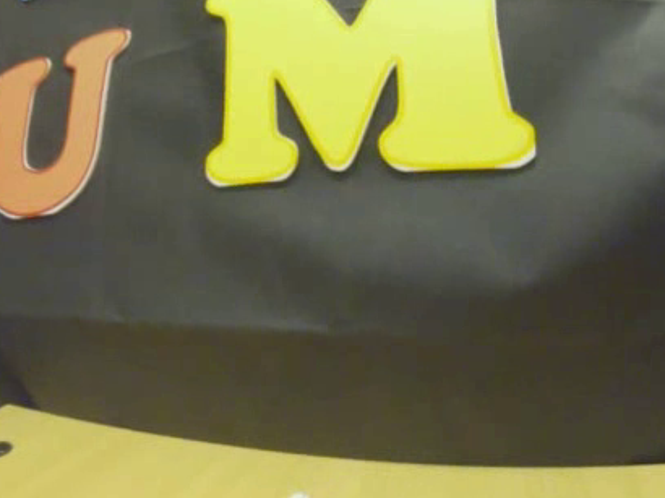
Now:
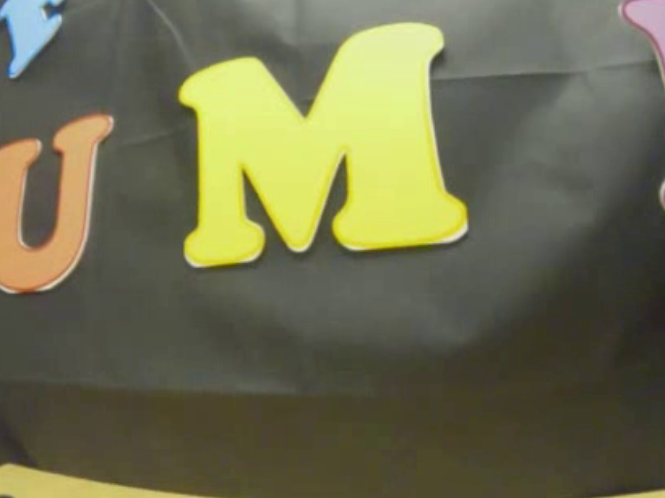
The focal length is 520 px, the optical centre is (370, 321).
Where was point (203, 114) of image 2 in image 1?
[232, 22]
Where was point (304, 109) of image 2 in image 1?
[349, 16]
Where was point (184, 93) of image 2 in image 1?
[211, 1]
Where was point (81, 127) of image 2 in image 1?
[96, 42]
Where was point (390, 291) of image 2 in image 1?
[441, 220]
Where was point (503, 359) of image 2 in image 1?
[566, 305]
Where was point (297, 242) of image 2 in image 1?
[336, 159]
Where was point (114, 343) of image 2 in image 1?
[124, 272]
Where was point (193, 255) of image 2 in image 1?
[215, 173]
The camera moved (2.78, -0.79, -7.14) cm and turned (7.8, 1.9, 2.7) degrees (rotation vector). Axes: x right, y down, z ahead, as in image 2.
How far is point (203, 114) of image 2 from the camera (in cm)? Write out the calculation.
Match in image 1: (232, 22)
Lens distortion: too large to triangulate
Depth ≈ 63.9 cm
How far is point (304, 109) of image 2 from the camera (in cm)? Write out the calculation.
Match in image 1: (349, 16)
Lens distortion: too large to triangulate
Depth ≈ 60.7 cm
